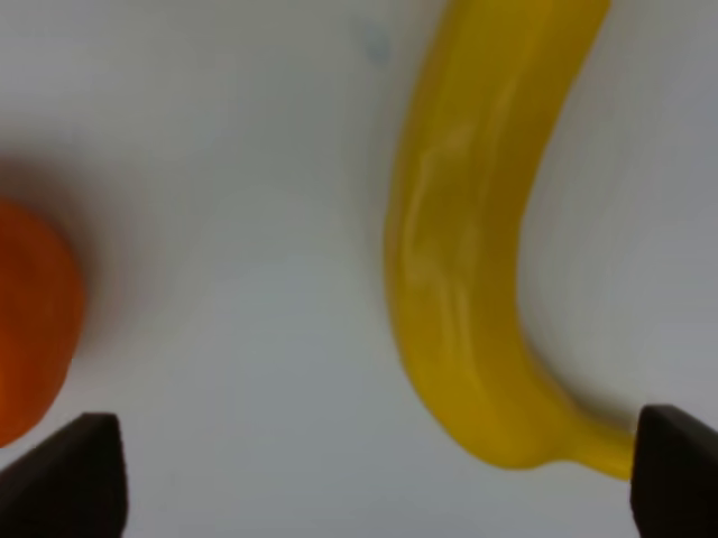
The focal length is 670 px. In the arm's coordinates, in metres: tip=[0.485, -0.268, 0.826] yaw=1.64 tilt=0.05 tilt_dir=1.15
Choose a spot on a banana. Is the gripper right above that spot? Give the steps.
Banana: at (505, 61)
Spot straight below the gripper: (356, 250)
Offset right in the image ≈ 0.037 m
Offset up in the image ≈ 0.056 m
Image right, in the arm's axes = (cos(yaw), sin(yaw)) = (cos(1.64), sin(1.64)) = (-0.069, 0.998)
Image up, in the arm's axes = (-sin(yaw), cos(yaw)) = (-0.998, -0.069)
Move = offset right × image right + offset up × image up = 0.037 × (-0.069, 0.998) + 0.056 × (-0.998, -0.069) = (-0.058, 0.033) m
Target = tip + move = (0.485, -0.268) + (-0.058, 0.033) = (0.427, -0.235) m
Length of the move = √((-0.058)² + 0.033²) = 0.067 m
Lined up (within 0.02 m)? 0.067 ≥ 0.02, so no
